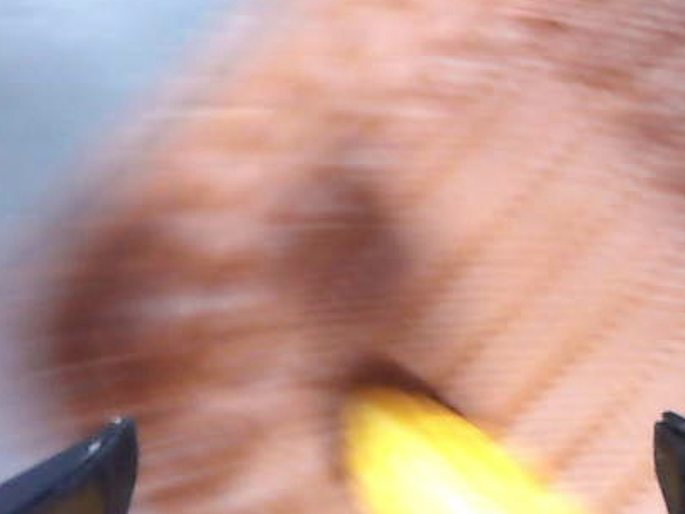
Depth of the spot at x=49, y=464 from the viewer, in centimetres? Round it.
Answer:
11 centimetres from the camera.
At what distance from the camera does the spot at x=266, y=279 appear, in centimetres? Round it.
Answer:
Roughly 23 centimetres from the viewpoint.
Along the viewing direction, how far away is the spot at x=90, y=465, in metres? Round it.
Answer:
Looks like 0.11 metres.
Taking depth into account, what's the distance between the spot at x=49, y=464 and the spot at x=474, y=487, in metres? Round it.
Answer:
That's roughly 0.16 metres.
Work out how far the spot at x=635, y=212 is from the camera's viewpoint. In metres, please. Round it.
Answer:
0.25 metres from the camera.
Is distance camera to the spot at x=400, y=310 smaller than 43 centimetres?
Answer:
Yes
